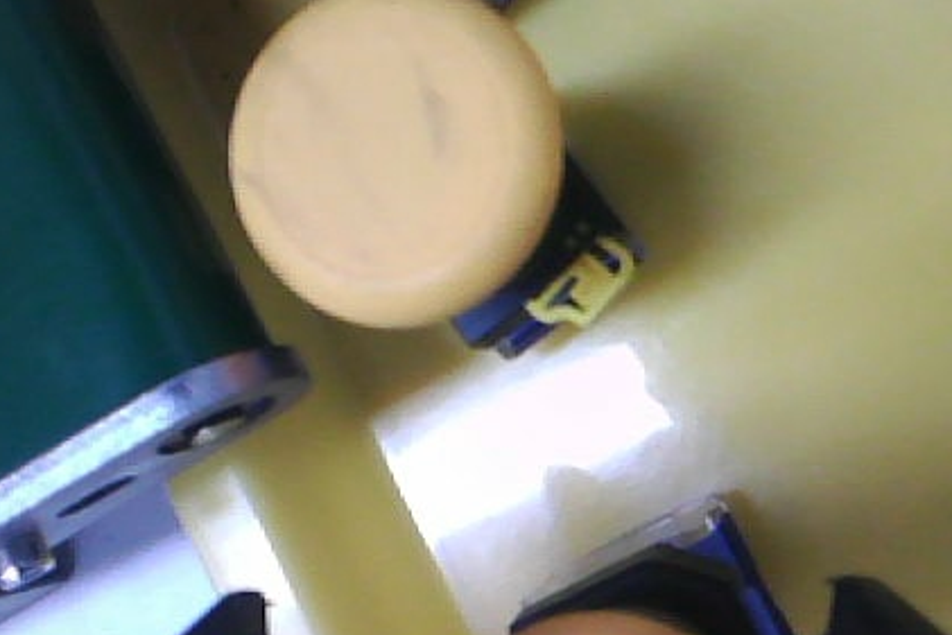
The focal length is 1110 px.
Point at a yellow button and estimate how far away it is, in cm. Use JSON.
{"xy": [396, 150], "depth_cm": 12.2}
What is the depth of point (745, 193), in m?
0.19
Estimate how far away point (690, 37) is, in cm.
19.3
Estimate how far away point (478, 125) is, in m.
0.12
